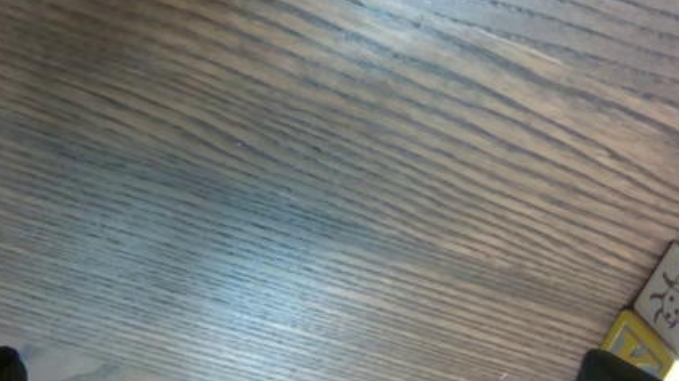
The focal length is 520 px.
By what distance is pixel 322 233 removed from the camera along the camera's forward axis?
7.27 inches

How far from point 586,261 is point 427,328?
0.209 ft

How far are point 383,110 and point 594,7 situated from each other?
0.224ft

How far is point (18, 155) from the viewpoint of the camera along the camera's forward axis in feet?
0.526

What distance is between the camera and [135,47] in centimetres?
15.1

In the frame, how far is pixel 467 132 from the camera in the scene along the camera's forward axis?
0.572 feet

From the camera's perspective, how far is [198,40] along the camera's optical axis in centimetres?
15.2

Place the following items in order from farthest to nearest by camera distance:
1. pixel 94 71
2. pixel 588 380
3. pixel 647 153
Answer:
pixel 647 153 > pixel 94 71 > pixel 588 380

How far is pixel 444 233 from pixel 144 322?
0.117m

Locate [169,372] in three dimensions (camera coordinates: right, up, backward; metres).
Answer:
(-0.068, -0.073, -0.204)

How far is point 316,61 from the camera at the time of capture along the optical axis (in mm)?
159

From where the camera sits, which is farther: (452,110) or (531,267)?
(531,267)

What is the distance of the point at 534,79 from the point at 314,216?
8.3cm

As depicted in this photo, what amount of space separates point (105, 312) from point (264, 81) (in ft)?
0.353

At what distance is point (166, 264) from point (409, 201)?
8.9cm

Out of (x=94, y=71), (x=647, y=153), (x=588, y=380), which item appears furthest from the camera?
(x=647, y=153)

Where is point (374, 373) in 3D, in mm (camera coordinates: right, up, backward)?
(14, -75, -215)

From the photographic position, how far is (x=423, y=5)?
0.156m

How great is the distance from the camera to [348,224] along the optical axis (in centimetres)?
18.4

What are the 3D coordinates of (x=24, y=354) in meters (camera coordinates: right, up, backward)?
(-0.123, -0.064, -0.193)

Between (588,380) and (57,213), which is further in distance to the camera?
(57,213)

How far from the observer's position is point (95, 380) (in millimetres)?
203

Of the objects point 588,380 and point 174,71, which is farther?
point 174,71
